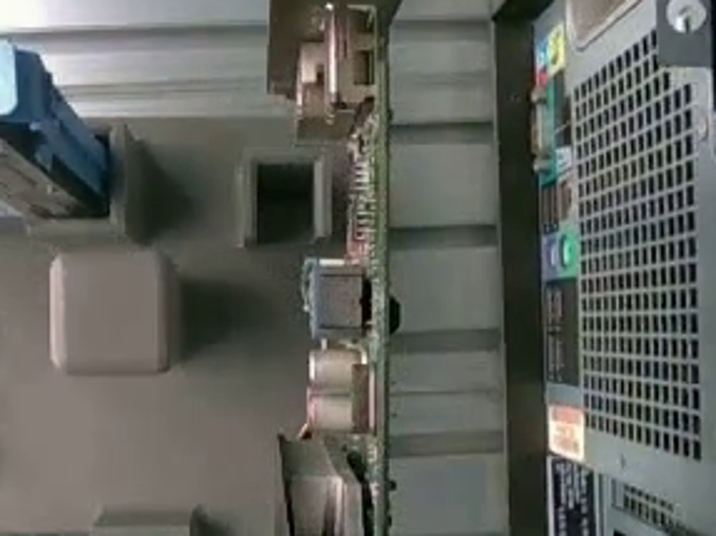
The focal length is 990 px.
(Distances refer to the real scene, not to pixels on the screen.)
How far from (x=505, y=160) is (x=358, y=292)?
0.230 m

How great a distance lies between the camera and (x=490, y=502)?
0.377 m

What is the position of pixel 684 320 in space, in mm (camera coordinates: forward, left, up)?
(254, -82, -14)

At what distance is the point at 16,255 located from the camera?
361 millimetres

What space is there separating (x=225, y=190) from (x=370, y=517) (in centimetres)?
24.7

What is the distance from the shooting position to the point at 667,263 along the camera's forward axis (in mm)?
262

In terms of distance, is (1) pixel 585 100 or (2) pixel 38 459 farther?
(2) pixel 38 459

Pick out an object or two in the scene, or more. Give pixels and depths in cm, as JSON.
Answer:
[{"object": "gpu", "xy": [338, 469], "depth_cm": 14.5}]

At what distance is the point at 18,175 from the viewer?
25.6 cm

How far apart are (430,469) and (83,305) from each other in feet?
0.623

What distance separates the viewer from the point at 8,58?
0.208m

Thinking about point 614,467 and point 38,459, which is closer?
point 614,467

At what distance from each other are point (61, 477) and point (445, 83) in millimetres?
210

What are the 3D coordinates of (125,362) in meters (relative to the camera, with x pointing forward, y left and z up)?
(0.227, 0.055, -0.022)

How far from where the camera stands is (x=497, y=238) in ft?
1.262

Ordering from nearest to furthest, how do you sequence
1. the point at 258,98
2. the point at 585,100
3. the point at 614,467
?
the point at 614,467 → the point at 585,100 → the point at 258,98

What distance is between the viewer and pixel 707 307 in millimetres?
239

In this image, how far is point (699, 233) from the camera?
0.242m
